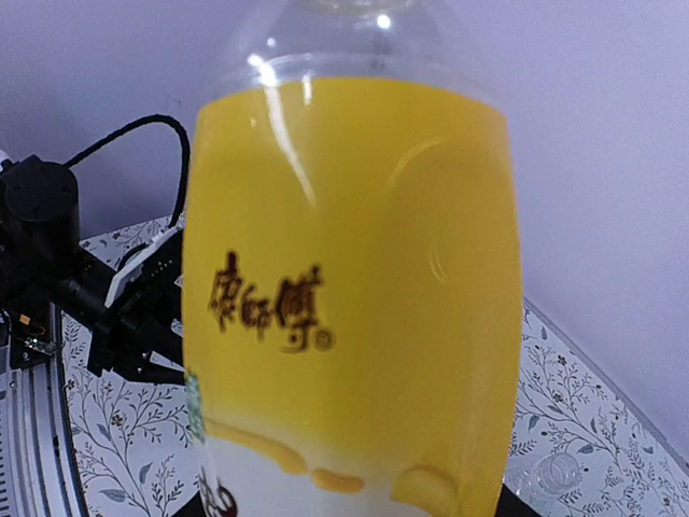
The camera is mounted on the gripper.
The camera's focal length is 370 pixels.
### does the point at (64,60) sit closer to the lens than the point at (47,400) does
Return JSON.
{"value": false}

### Order the point at (48,321) and the point at (558,486) by distance to the camera: which is closest? Return JSON.
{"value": "point at (558,486)"}

### Say the depth of the point at (53,354). (in m) Return JSON.
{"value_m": 0.390}

### Could you tell me how far apart the point at (153,295) and the point at (64,60) really are? (in m) Return JSON.
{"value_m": 0.498}

### i need the depth for the point at (642,220)
(in m) Return JSON.
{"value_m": 0.399}

